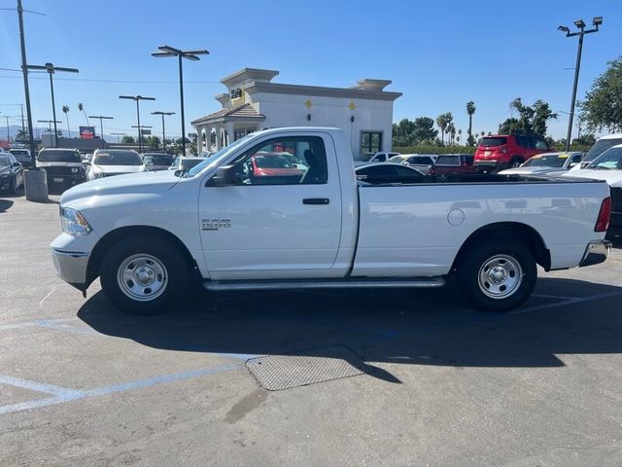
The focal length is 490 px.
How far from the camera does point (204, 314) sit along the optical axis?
5402 mm

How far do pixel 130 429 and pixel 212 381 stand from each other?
0.79m

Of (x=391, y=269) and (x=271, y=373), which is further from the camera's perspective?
(x=391, y=269)

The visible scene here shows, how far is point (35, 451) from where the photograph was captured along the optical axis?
298 cm

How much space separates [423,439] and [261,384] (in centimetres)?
133

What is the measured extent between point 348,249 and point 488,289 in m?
1.73

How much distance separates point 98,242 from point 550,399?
14.4ft

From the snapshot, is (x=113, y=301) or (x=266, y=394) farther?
(x=113, y=301)

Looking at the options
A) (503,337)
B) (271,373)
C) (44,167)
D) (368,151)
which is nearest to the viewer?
(271,373)

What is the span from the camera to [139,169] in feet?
54.6

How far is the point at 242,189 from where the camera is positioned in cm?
504

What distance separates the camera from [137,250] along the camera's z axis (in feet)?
16.6

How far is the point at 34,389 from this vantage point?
373cm

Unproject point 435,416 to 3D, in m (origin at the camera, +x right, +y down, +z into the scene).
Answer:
(0.88, 1.29, 3.42)

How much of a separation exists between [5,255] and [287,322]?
5730mm

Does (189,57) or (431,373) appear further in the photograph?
(189,57)

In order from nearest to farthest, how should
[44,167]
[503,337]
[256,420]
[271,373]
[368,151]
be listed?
[256,420] → [271,373] → [503,337] → [44,167] → [368,151]

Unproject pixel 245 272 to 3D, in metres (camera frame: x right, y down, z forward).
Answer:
(-0.70, 0.42, 5.20)

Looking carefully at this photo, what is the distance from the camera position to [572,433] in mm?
3232

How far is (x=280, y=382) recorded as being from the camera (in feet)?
12.8

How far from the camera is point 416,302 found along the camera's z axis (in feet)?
19.7

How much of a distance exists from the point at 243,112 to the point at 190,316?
82.5 feet

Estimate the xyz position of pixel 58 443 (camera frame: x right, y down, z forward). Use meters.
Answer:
(-1.59, 1.32, 3.07)
